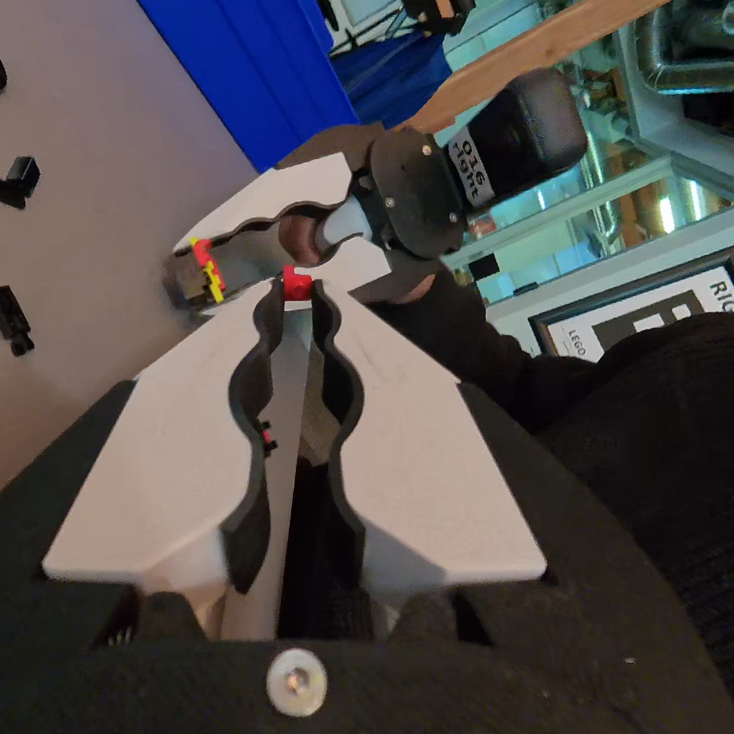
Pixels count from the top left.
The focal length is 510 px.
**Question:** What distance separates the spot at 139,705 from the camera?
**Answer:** 5 centimetres.

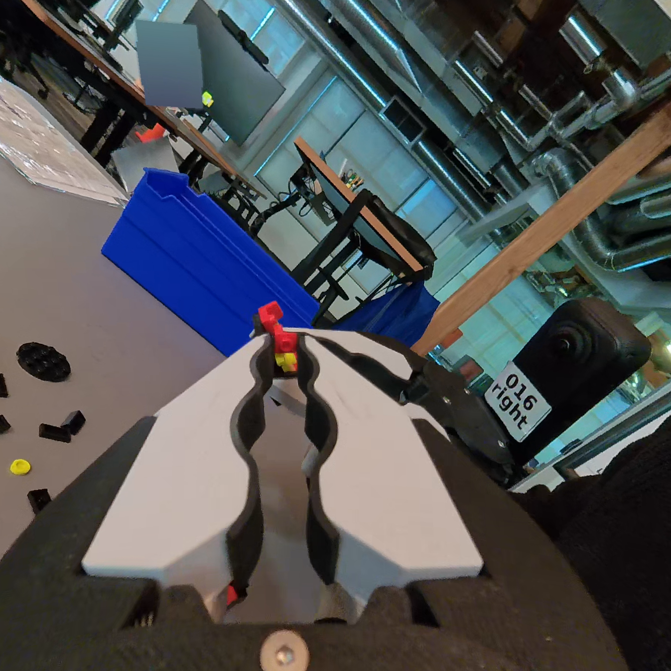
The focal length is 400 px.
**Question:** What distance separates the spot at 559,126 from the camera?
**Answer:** 383 centimetres.

